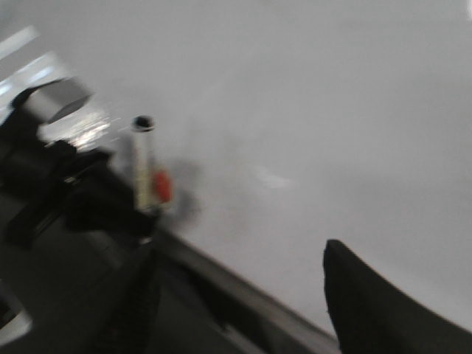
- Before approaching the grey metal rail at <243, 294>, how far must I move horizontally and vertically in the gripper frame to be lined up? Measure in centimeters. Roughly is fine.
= right 1 / down 14
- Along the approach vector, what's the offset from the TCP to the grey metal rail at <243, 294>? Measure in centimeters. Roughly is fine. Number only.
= 15
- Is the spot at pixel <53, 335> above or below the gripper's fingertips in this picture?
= below
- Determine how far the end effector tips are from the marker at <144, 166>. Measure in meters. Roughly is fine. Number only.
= 0.19
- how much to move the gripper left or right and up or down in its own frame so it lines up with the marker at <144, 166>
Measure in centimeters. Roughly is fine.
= left 7 / down 3
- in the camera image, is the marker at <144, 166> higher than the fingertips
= yes
